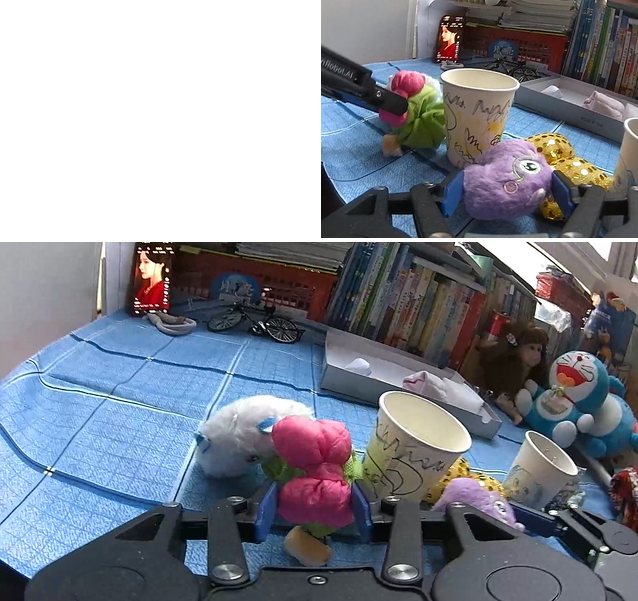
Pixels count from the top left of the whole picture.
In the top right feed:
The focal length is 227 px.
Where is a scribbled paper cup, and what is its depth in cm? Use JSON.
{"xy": [476, 114], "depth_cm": 19.6}
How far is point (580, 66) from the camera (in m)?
0.598
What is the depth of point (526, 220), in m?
0.174
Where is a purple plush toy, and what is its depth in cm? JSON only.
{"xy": [507, 180], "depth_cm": 12.1}
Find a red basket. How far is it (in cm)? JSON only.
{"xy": [516, 44], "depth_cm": 65.4}
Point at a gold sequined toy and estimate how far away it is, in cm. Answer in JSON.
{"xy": [568, 159], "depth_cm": 20.6}
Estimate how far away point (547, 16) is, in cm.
57.5
